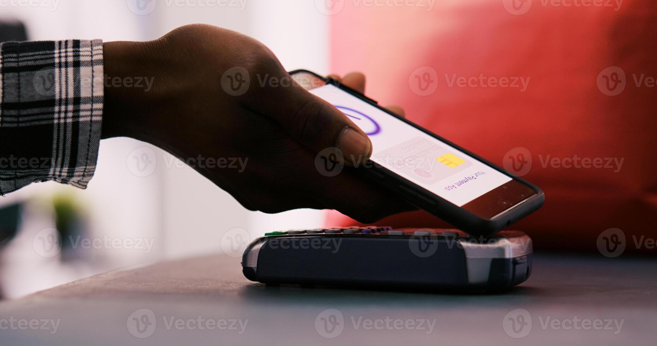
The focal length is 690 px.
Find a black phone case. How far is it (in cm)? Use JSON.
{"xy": [433, 200], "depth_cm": 36.4}
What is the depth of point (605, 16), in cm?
52.7
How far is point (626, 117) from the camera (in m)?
0.52
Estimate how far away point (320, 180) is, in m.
0.43
